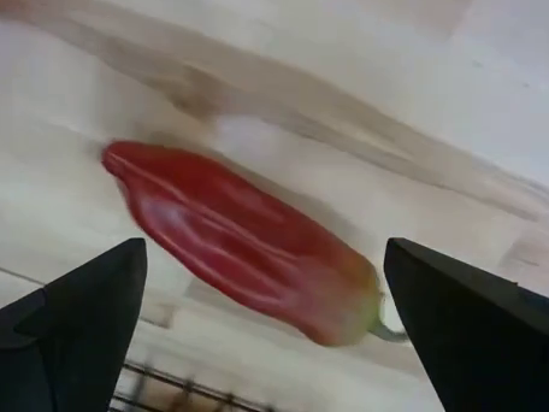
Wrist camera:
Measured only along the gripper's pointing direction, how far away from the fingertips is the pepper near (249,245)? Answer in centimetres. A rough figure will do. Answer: 4 cm.
